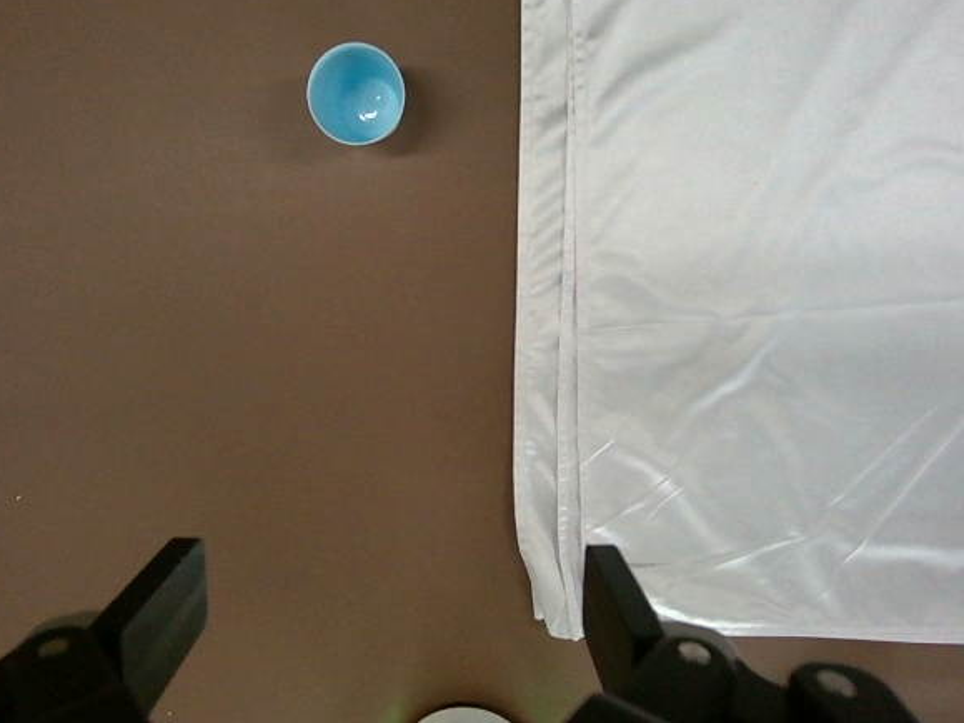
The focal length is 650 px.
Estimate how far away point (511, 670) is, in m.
0.680
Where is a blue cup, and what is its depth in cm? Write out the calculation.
Location: (355, 90)
Opposite edges: (355, 42), (355, 145)
Apparent size = 145 - 42 = 103 px
Real size ≈ 8.5 cm
Depth = focal length * real size / apparent size = 650 * 8.5 / 103 = 53.6 cm
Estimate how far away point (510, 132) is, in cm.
57.7
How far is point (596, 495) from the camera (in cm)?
63.7
